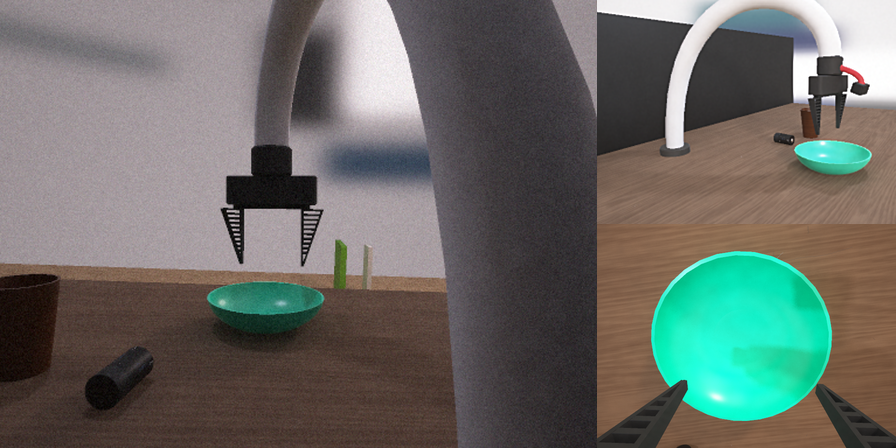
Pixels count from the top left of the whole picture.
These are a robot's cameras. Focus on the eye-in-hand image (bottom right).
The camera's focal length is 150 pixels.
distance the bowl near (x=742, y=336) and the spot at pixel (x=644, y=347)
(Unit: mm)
128 mm
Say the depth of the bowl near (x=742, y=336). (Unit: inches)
7.5 in
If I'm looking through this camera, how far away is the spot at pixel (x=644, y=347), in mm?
198 mm
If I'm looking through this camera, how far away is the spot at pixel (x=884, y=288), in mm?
177 mm
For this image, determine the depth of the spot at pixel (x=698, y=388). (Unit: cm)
18.4 cm
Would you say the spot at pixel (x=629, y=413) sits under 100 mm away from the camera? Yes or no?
no
